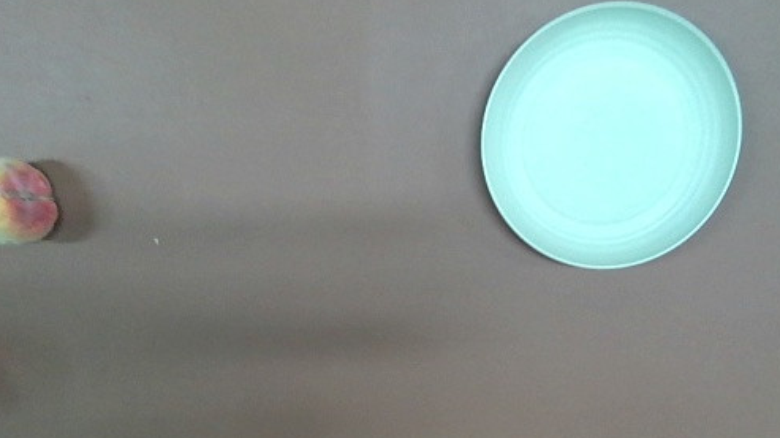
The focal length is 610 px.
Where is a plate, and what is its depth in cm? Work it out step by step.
Pixel: (614, 117)
Endpoints: (611, 2), (611, 268)
Span in pixels = 268 - 2 = 266 px
True span ≈ 22.7 cm
Depth = focal length * true span / span in pixels = 610 * 22.7 / 266 = 52.1 cm
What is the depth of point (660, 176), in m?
0.553
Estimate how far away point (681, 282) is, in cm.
58.4
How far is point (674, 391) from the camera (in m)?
0.615
